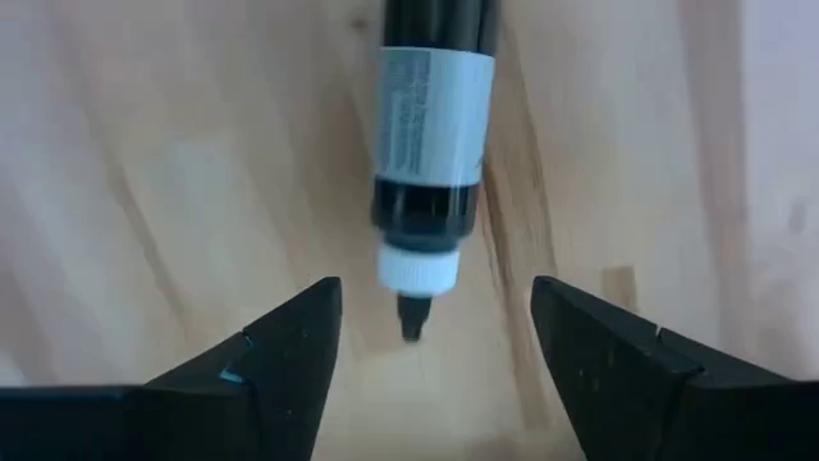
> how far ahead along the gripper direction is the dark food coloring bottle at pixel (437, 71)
Close to 0.025 metres.
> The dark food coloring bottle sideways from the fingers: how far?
My estimate is 0.003 metres left.
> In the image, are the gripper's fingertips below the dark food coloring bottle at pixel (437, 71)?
Yes.
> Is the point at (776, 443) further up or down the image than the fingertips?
The point at (776, 443) is further down in the image.
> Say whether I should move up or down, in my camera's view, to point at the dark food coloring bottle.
Move the hand up.
